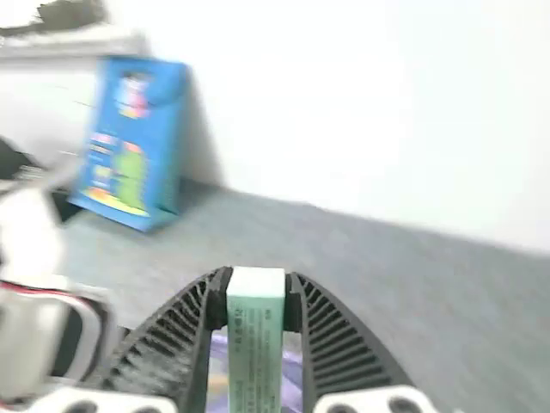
Out of the green box at pixel (253, 345) and the blue box at pixel (133, 142), closest to the camera is the green box.
Of pixel (492, 223) and pixel (488, 77), the more remote from the camera is pixel (492, 223).
The offset in depth of pixel (143, 132) relative to pixel (265, 274) is 51.9 cm.
Pixel (391, 21) sits 42.5 cm from the camera.
The scene depth at pixel (127, 53) is 63.6 cm.
Pixel (488, 57) appears at a camera distance of 40.1 cm.
